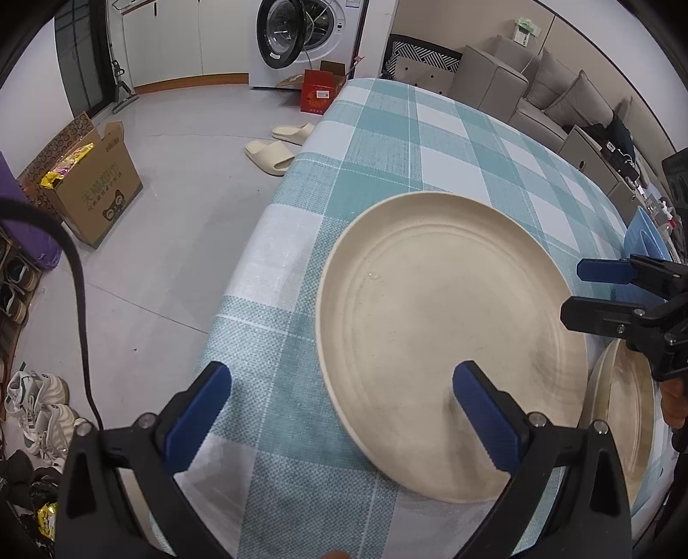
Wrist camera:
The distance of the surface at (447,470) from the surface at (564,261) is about 24.5cm.
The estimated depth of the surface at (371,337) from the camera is 14.2cm.
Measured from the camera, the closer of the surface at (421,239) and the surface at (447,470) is the surface at (447,470).
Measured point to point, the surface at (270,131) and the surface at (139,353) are 100.8cm apart.
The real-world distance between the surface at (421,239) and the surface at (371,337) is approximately 8.1cm.
